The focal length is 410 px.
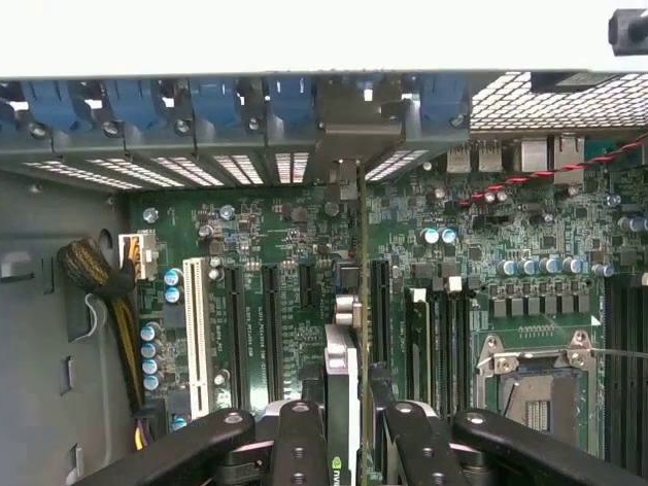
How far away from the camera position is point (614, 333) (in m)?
0.24

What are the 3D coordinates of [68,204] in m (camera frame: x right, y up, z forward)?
(-0.110, 0.017, 0.173)

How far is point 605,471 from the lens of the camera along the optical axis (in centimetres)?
7.8

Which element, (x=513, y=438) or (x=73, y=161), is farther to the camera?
(x=73, y=161)

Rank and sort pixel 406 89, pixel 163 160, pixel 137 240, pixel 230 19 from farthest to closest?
pixel 137 240, pixel 163 160, pixel 406 89, pixel 230 19

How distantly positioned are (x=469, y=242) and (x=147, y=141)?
183 mm

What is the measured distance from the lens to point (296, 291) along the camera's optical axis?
0.754 ft

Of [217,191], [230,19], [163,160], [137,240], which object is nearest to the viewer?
[230,19]

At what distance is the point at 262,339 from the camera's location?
9.01 inches

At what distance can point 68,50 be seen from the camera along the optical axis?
0.07m

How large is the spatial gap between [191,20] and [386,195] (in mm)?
168

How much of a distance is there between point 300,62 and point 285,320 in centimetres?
17.2

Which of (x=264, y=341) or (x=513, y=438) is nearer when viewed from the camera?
(x=513, y=438)

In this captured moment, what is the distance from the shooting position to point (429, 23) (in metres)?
0.08

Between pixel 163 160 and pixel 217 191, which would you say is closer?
pixel 163 160

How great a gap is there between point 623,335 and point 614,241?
0.06m

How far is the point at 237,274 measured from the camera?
8.67 inches

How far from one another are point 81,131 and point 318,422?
0.335 feet

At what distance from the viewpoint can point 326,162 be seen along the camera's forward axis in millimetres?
153

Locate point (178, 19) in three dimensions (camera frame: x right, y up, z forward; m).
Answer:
(-0.027, 0.042, 0.076)

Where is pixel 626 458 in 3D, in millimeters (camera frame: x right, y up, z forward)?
(187, -133, 246)

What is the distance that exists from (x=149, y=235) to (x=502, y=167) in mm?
193

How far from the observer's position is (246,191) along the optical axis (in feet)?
0.74
